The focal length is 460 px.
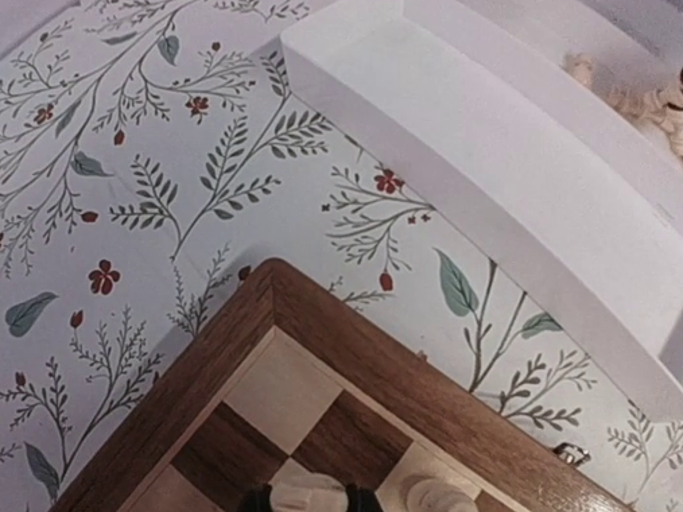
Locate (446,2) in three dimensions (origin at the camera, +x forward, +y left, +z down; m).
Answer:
(0.237, -0.063, -0.148)

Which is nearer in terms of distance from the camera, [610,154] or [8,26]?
[610,154]

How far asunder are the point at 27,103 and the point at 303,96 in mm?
187

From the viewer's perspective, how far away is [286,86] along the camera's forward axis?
0.796 feet

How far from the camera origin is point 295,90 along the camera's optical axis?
0.236 metres

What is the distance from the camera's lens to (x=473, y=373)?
0.596ft

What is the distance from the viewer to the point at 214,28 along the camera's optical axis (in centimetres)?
26.6

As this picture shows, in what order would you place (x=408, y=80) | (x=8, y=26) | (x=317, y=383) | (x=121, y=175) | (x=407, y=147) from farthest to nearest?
(x=8, y=26) > (x=408, y=80) > (x=121, y=175) > (x=407, y=147) > (x=317, y=383)

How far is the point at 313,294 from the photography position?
0.168m

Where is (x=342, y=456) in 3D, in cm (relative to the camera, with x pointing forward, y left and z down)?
(14.5, -0.1, 6.7)

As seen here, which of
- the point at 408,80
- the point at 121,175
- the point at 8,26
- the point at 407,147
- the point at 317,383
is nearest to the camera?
the point at 317,383

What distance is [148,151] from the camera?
0.224m

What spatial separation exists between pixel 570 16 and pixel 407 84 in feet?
0.443

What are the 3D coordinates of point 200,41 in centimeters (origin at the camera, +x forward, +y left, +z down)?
(26.0, 8.7, -13.7)

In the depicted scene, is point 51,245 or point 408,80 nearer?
point 51,245

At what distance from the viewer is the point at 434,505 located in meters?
0.112

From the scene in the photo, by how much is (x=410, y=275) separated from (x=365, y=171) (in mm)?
56

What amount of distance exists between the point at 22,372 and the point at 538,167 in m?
0.275

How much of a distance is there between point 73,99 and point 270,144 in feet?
0.454

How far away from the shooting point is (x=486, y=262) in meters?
0.202

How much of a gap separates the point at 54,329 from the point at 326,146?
16.0 centimetres

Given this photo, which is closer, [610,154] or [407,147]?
[407,147]

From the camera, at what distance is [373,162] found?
8.77 inches
